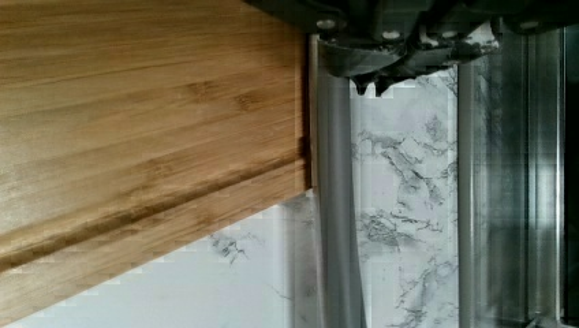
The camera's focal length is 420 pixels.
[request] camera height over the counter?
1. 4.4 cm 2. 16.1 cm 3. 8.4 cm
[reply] 2. 16.1 cm
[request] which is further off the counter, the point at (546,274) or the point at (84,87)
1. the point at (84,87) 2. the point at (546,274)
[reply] 2. the point at (546,274)
